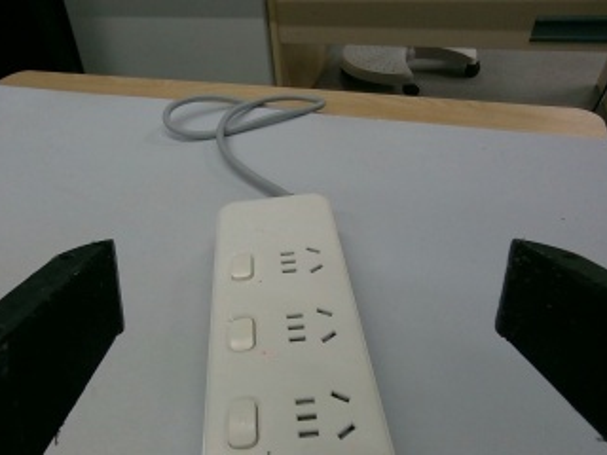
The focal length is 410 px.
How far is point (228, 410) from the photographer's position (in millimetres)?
162

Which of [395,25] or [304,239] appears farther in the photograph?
[395,25]

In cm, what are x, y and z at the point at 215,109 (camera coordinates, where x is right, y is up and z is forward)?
(-9.3, 12.4, 42.6)

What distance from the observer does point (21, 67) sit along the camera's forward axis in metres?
1.195

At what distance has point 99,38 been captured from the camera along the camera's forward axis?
5.033 feet

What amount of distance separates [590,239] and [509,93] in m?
1.708

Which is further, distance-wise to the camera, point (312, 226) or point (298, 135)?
point (298, 135)

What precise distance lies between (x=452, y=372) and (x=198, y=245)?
0.558ft

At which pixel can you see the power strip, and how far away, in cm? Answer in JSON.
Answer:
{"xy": [287, 332], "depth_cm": 18.9}

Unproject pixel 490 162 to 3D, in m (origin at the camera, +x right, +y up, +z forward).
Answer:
(0.143, 0.050, 0.329)

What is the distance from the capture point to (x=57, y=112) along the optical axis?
449mm

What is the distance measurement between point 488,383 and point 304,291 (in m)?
0.095

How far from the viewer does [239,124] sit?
392mm

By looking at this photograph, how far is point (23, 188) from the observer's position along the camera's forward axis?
33.8cm

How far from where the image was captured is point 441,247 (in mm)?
265

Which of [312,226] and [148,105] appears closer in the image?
[312,226]

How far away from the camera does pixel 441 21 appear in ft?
4.056

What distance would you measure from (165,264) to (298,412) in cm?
14.4
